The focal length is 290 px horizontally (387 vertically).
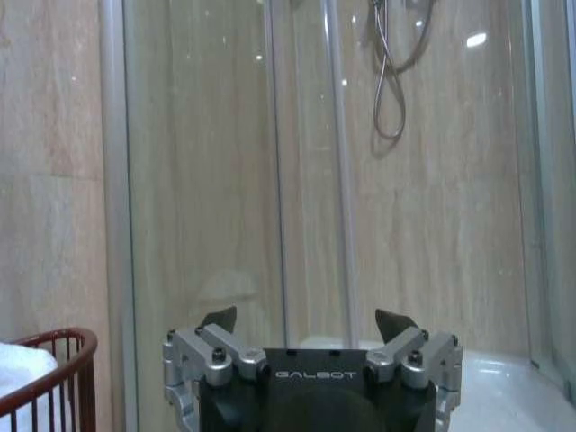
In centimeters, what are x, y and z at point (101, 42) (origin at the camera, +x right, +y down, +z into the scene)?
(-38.7, -27.1, 59.1)

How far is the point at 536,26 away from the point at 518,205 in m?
0.398

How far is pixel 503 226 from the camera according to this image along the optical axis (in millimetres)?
953

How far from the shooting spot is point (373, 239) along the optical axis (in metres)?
1.137

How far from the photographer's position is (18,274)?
456mm

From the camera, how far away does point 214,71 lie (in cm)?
62.8

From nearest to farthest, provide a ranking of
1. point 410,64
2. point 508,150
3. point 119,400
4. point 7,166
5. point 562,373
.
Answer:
point 7,166 < point 119,400 < point 562,373 < point 508,150 < point 410,64

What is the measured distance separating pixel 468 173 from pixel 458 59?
0.306 m

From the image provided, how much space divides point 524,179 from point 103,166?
115.4 cm

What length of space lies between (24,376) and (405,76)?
1202 mm

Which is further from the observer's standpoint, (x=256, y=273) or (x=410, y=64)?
(x=410, y=64)

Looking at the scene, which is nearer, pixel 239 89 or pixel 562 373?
pixel 239 89

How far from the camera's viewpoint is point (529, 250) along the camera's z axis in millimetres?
885

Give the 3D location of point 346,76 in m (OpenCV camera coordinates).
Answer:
(0.227, -0.445, 1.199)

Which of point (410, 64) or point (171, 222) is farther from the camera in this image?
point (410, 64)

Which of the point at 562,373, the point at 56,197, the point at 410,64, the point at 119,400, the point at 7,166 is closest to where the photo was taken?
the point at 7,166

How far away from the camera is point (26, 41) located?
487 millimetres

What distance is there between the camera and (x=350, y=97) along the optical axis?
46.95 inches

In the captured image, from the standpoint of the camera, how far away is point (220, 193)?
59.3cm

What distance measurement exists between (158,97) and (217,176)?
0.668 feet

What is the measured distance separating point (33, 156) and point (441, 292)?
1.133 meters

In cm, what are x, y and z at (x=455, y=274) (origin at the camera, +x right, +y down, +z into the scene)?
(56.9, 13.9, 101.1)

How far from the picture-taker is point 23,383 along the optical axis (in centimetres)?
38.0
